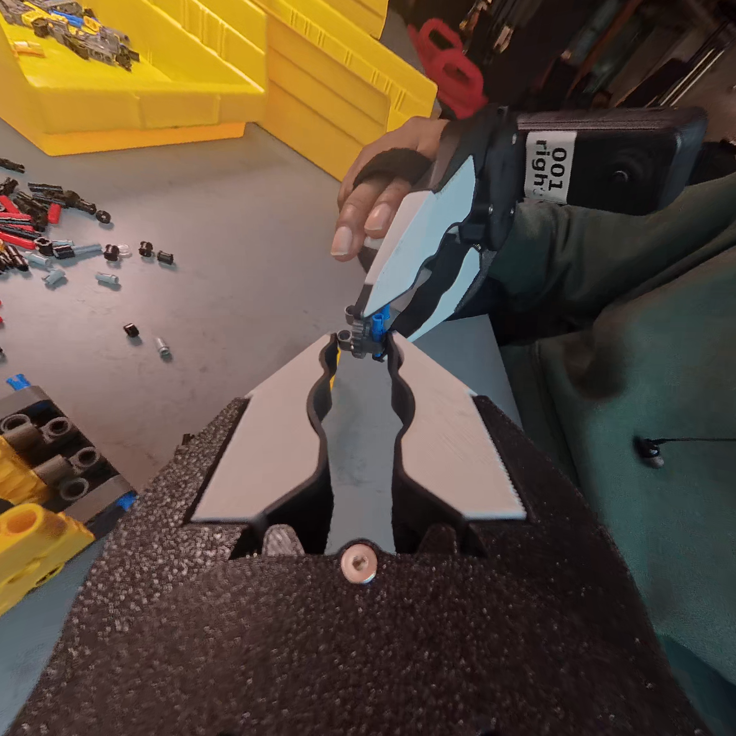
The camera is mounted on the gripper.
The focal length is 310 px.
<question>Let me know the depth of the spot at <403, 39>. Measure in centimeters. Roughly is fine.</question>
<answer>Roughly 90 centimeters from the viewpoint.</answer>
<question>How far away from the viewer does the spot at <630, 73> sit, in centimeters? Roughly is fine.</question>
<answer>The camera is 409 centimeters from the spot at <630, 73>.</answer>
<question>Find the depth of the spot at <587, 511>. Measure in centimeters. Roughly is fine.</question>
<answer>Close to 6 centimeters.</answer>
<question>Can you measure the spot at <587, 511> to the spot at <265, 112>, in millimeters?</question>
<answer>About 470 millimeters, straight-line.</answer>
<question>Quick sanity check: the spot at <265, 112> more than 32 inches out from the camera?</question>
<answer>Nope</answer>
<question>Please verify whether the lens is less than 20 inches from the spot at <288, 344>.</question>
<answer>Yep</answer>
